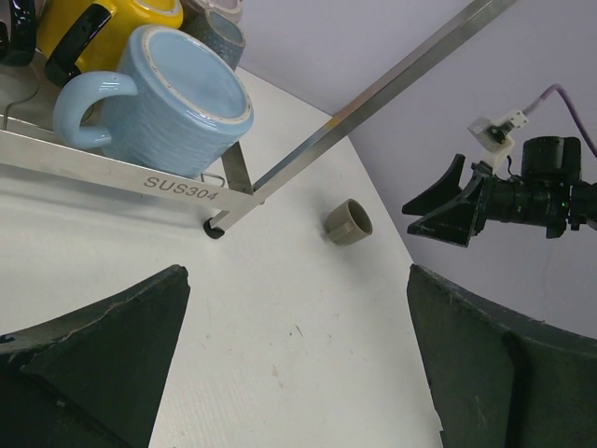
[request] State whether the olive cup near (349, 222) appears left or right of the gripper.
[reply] Right.
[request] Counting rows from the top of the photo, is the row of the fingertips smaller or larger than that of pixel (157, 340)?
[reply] Smaller.
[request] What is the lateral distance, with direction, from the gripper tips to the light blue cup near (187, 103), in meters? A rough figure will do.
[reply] Left: 0.08 m.
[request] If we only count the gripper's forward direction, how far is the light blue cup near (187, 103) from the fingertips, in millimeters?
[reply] 133 mm.
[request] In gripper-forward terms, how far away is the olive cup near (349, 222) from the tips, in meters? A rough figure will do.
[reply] 0.28 m.
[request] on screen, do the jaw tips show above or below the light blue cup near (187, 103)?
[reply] Below.
